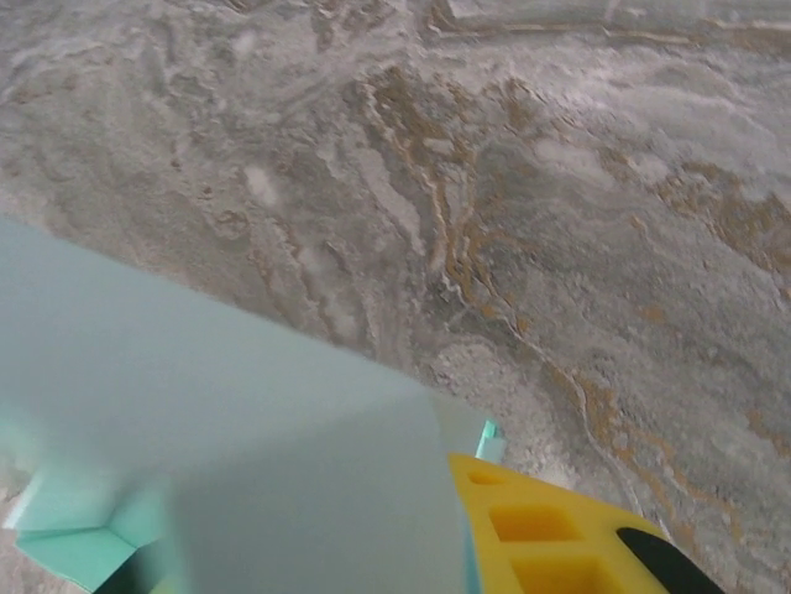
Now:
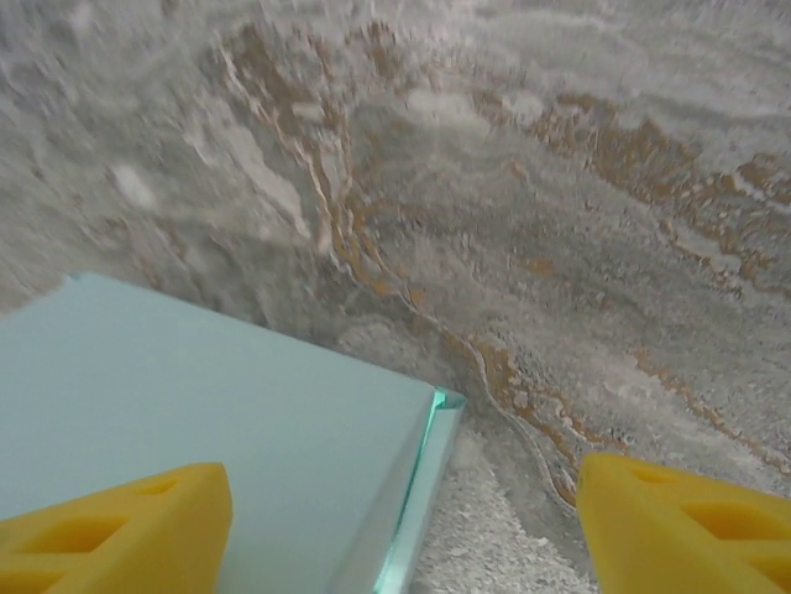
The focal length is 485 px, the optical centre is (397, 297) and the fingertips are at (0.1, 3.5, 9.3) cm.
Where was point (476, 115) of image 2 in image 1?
[601, 169]
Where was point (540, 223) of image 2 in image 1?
[656, 274]
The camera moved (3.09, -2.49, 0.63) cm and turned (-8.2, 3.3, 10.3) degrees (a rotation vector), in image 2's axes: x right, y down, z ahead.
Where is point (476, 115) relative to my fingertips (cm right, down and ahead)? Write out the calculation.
Same point in image 1: (601, 169)
Lens distortion: small
Corrected for the turn = (601, 169) rotated by (8.2, -3.3, -10.3) degrees = (546, 61)
Parallax in x = 546 - 476 = 70 px
Pixels from centre = 546 - 397 = 149 px
Depth = (focal length * move right - pixels from centre * move ahead) / parallax = (485 * 3.09 - 149 * 0.63) / 70 = (1498.65 - 93.87) / 70 = 1404.78 / 70 = 20.1 cm
Right of the camera = (x - centre x) * depth / focal length = (476 - 397) * 20.1 / 485 = 3.3 cm
Down from the camera = (y - centre y) * depth / focal length = (115 - 297) * 20.1 / 485 = -7.5 cm
Offset = (right, down, depth) - fingertips = (3.3, -7.5, 20.1) - (0.1, 3.5, 9.3) = (3.2, -11.0, 10.8) cm
If I closed now, would that point be between the fingertips? no
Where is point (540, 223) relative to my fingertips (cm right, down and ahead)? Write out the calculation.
Same point in image 1: (656, 274)
Lens distortion: small
Corrected for the turn = (656, 274) rotated by (8.2, -3.3, -10.3) degrees = (612, 162)
Parallax in x = 612 - 540 = 72 px
Pixels from centre = 612 - 397 = 215 px
Depth = (focal length * move right - pixels from centre * move ahead) / parallax = (485 * 3.09 - 215 * 0.63) / 72 = (1498.65 - 135.45) / 72 = 1363.2 / 72 = 18.9 cm
Right of the camera = (x - centre x) * depth / focal length = (540 - 397) * 18.9 / 485 = 5.6 cm
Down from the camera = (y - centre y) * depth / focal length = (223 - 297) * 18.9 / 485 = -2.9 cm
Offset = (right, down, depth) - fingertips = (5.6, -2.9, 18.9) - (0.1, 3.5, 9.3) = (5.5, -6.4, 9.6) cm
If I closed now, would that point be between the fingertips? no
